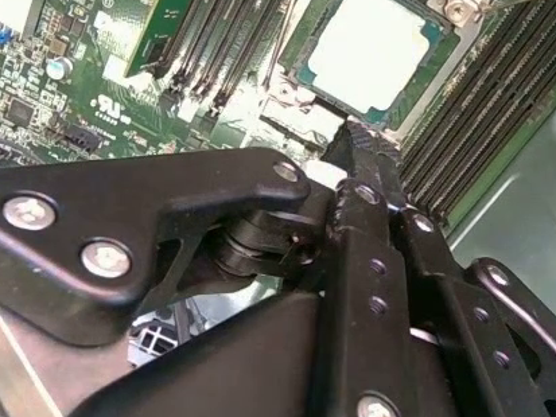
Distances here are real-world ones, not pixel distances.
Q1. So how far is the point at [478, 22] from the point at [423, 166]?
A1. 2.8 inches or so.

Q2. So how far is the point at [26, 41] from the point at [98, 179]?
A2. 8.0 inches or so.

Q3. So how far is the point at [280, 359] from the point at [179, 288]?
A3. 1.4 inches or so.

Q4. Could you check which is nearer to the camera, the point at [179, 288] or the point at [81, 400]?
A4. The point at [81, 400].

Q5. whether the point at [98, 179] is farther from the viewer than the point at [423, 166]
A5. no

